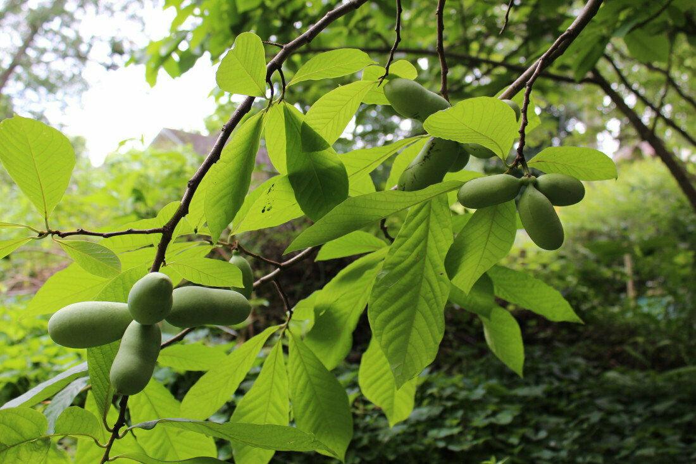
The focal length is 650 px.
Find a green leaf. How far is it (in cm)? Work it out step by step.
Location: (245, 434)
Edges: (131, 426), (329, 451)
Apparent size = sqrt((329 - 131)**2 + (451 - 426)**2) = 200 px
Real size ~ 20.0 cm
Distance = focal length * real size / apparent size = 650 * 20.0 / 200 = 65.0 cm
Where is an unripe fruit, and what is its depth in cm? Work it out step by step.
Location: (207, 307)
Edges: (172, 308), (250, 306)
Apparent size = sqrt((250 - 172)**2 + (308 - 306)**2) = 78 px
Real size ~ 7.8 cm
Distance = focal length * real size / apparent size = 650 * 7.8 / 78 = 65.0 cm
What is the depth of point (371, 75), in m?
0.778
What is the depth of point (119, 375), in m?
0.589
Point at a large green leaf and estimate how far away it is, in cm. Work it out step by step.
Location: (413, 291)
Edges: (397, 386), (431, 199)
Apparent size = sqrt((431 - 397)**2 + (386 - 199)**2) = 190 px
Real size ~ 20.9 cm
Distance = focal length * real size / apparent size = 650 * 20.9 / 190 = 71.5 cm
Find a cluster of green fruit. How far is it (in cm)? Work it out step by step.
Location: (145, 321)
Edges: (57, 344), (251, 289)
Apparent size = sqrt((251 - 57)**2 + (344 - 289)**2) = 202 px
Real size ~ 19.2 cm
Distance = focal length * real size / apparent size = 650 * 19.2 / 202 = 61.8 cm
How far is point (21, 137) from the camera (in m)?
0.695
